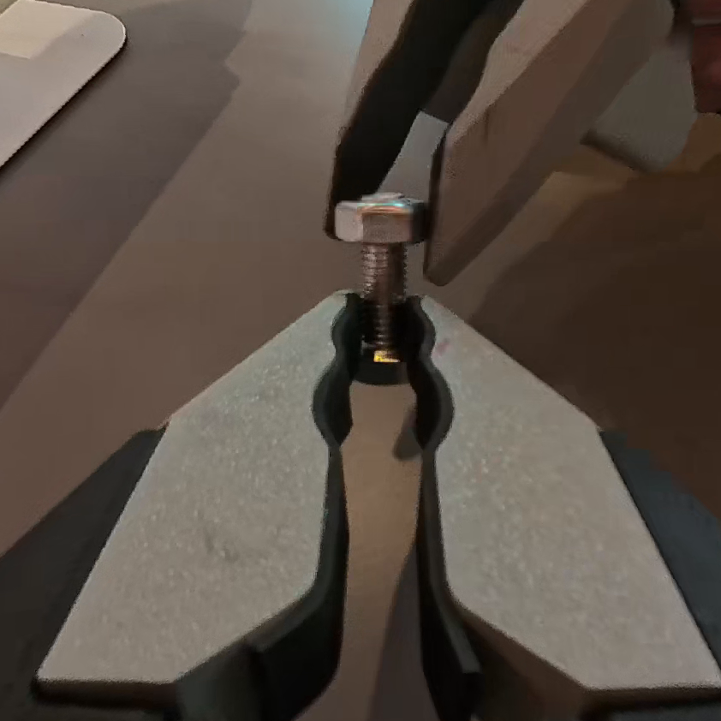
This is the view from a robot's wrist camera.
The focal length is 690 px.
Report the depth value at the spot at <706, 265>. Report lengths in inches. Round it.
9 in
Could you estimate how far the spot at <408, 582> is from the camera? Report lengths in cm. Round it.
19 cm
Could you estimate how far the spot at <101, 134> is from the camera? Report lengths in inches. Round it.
12 in
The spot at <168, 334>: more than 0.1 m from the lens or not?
yep
